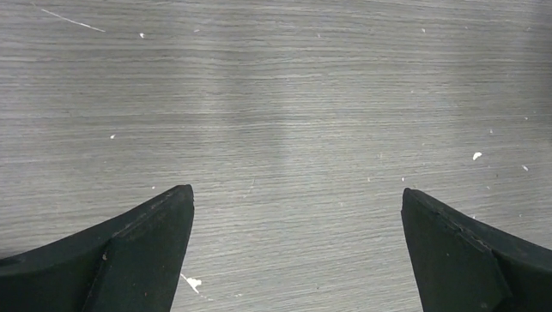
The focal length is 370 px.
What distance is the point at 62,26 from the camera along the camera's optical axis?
0.25 meters

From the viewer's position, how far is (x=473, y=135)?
338 mm

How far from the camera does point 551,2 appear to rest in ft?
1.09

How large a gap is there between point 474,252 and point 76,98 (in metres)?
0.26

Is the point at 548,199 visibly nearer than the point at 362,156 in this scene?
No

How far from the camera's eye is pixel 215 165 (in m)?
0.29

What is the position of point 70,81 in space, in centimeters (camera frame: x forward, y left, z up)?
(25.4, 13.6, 5.0)

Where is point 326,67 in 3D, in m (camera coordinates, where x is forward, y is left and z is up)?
(0.293, -0.041, 0.071)

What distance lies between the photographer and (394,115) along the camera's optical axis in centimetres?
31.4

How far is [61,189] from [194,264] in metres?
0.11

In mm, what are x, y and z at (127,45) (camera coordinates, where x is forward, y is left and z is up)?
(258, 101, 75)

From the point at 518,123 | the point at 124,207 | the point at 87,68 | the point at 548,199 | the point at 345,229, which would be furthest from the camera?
the point at 548,199

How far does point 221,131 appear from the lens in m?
0.28

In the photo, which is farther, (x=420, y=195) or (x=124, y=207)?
(x=124, y=207)

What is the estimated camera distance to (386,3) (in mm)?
296

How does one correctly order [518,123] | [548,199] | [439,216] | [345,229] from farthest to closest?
[548,199], [518,123], [345,229], [439,216]

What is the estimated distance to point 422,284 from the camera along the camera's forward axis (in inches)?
4.80

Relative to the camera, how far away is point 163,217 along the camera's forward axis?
0.12 meters

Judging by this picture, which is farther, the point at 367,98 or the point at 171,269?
the point at 367,98

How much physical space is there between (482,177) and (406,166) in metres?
0.09

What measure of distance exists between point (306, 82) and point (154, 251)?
20.7 cm

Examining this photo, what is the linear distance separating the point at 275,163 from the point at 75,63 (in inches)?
6.09

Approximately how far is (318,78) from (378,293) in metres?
0.21
